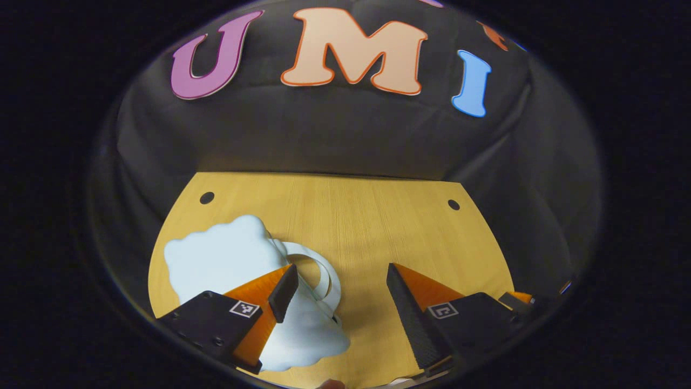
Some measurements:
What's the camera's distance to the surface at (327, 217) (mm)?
roughly 459 millimeters

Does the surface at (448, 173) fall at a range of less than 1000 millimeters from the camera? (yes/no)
yes

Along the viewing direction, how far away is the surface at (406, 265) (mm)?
roughly 363 millimeters

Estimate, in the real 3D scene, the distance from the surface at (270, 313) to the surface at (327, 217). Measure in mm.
roughly 383 millimeters

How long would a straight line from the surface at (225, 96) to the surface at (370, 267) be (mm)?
roughly 606 millimeters

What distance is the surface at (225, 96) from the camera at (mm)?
roughly 295 millimeters

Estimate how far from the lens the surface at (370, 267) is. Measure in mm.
roughly 356 millimeters

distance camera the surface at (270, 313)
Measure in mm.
roughly 76 millimeters

